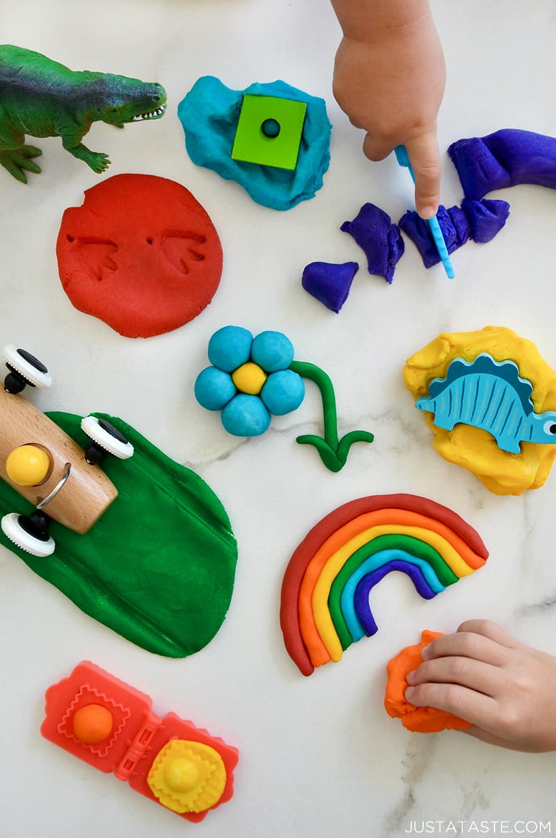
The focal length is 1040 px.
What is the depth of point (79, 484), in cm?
47.8
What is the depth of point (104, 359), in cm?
50.1
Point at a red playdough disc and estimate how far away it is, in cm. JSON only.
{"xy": [138, 255], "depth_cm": 49.7}
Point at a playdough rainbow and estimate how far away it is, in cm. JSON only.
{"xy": [362, 565], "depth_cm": 49.8}
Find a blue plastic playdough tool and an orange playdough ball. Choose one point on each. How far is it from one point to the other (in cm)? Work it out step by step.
Blue plastic playdough tool: at (429, 221), depth ≈ 48.7 cm
Orange playdough ball: at (401, 701), depth ≈ 48.5 cm
Gap in the image plane ≈ 22.5 cm
Depth gap = 48.7 − 48.5 = 0.2 cm
Total distance = √(gap in the image plane² + depth gap²) = √(22.5² + 0.2²) = 22.5 cm
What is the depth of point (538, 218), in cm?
50.8
